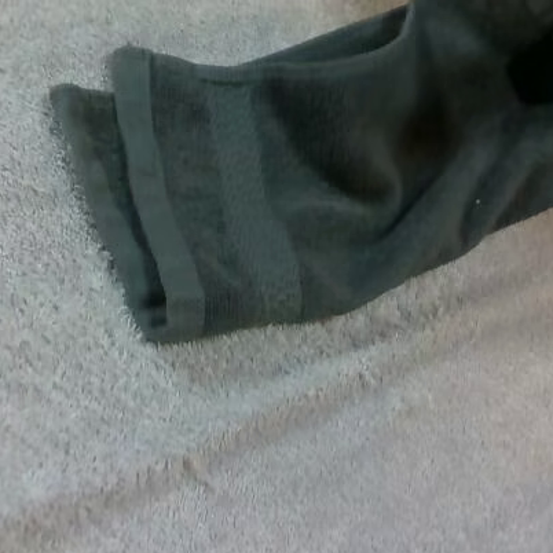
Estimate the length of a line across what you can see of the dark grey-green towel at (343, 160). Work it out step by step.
Real span ≈ 13.8 cm
Edge pixels: (323, 36), (366, 301)
Span in pixels = √((366 − 323)² + (301 − 36)²) = 268 px
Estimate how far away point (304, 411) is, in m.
0.37
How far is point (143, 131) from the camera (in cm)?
36.2
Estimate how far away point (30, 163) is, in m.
0.33
